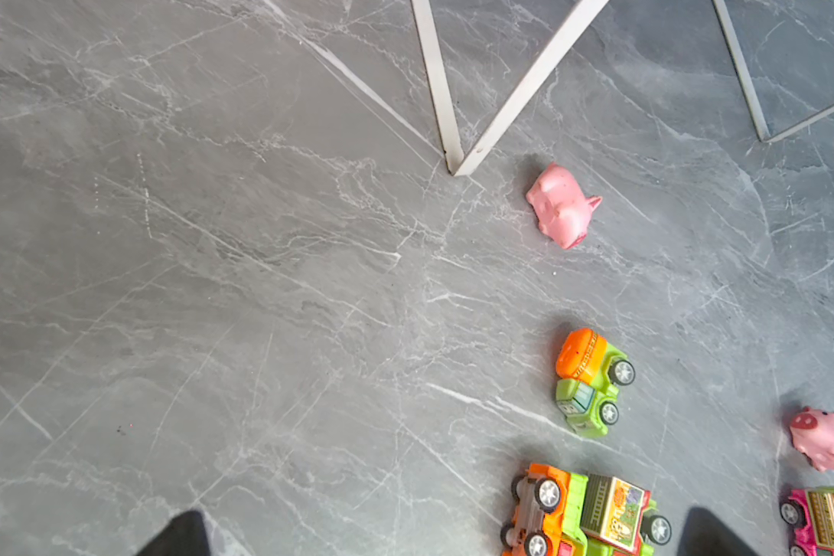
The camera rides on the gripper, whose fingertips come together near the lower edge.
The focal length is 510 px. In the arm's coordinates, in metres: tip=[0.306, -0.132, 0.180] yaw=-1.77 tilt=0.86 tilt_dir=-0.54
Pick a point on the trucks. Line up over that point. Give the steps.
Trucks: at (588, 528)
Going straight down, the gripper lands at: (322, 474)
Gap right in the picture: about 0.131 m
Gap up in the picture: about -0.027 m
Picture right, in the arm's axes = (cos(yaw), sin(yaw)) = (cos(-1.77), sin(-1.77)) = (-0.198, -0.980)
Picture up, in the arm's axes = (-sin(yaw), cos(yaw)) = (0.980, -0.198)
Move = gap right * picture right + gap up * picture up = 0.131 * (-0.198, -0.980) + (-0.027) * (0.980, -0.198) = (-0.052, -0.123) m
Target = tip + move = (0.306, -0.132) + (-0.052, -0.123) = (0.254, -0.255) m
Distance to move = sqrt((-0.052)^2 + (-0.123)^2) = 0.134 m
Lined up before moving (within 0.02 m)? 0.134 >= 0.02, so no
